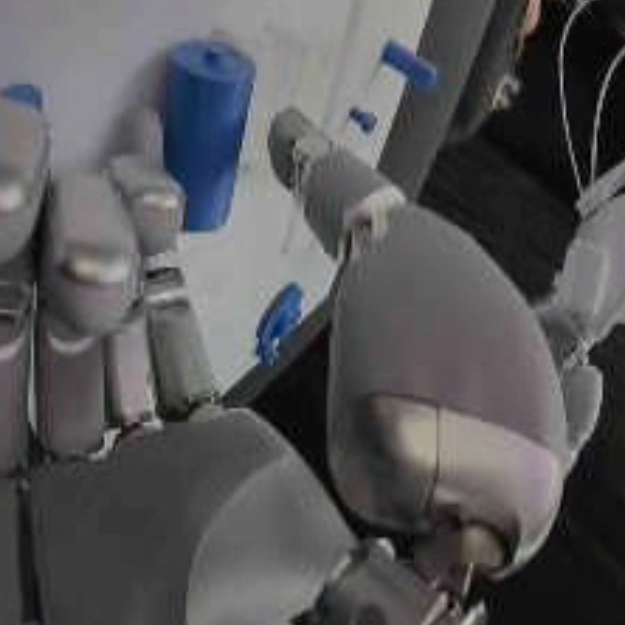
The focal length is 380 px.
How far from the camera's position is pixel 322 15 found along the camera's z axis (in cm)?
17.6

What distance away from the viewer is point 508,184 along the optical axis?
96.82 inches

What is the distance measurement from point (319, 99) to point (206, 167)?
4.54 inches

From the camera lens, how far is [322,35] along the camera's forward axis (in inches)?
7.26

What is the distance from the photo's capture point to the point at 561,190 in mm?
2718

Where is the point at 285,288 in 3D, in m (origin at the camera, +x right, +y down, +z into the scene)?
(-0.025, -0.018, 0.360)

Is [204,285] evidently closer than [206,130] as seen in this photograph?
No

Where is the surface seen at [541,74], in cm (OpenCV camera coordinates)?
(182.2, -128.9, 239.6)

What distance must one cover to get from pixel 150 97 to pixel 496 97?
6.175 ft

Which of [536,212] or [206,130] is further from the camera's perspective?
[536,212]

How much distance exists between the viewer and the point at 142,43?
0.106 metres

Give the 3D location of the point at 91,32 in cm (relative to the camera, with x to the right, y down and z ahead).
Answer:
(-6.8, -6.9, 8.9)

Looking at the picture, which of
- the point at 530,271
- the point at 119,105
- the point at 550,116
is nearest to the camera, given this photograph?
the point at 119,105

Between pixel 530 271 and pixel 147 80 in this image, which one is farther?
pixel 530 271

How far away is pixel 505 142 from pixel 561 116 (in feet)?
1.598

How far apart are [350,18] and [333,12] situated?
19 millimetres

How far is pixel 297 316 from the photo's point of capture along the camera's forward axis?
39.7 centimetres

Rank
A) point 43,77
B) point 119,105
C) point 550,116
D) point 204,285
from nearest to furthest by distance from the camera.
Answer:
point 43,77
point 119,105
point 204,285
point 550,116

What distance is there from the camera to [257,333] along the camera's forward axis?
1.198ft

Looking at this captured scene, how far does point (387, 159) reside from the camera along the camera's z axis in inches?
17.01

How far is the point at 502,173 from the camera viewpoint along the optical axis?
253.5cm

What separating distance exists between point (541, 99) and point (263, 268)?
310.9 cm
